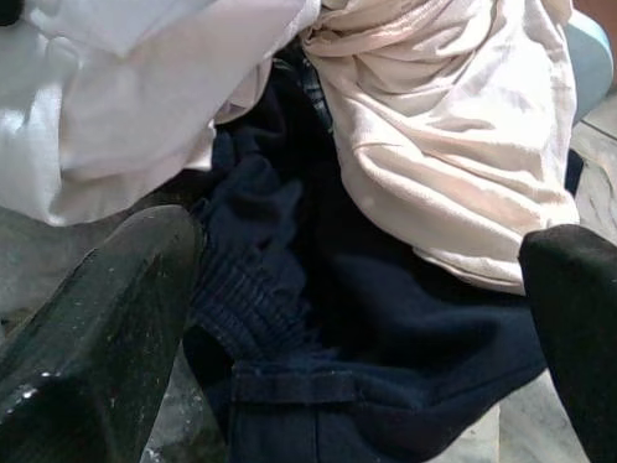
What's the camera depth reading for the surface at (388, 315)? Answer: around 19.4cm
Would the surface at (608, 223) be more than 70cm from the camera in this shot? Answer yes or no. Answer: yes
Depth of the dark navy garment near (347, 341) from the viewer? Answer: around 21.5cm
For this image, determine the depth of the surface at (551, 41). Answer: around 25.0cm
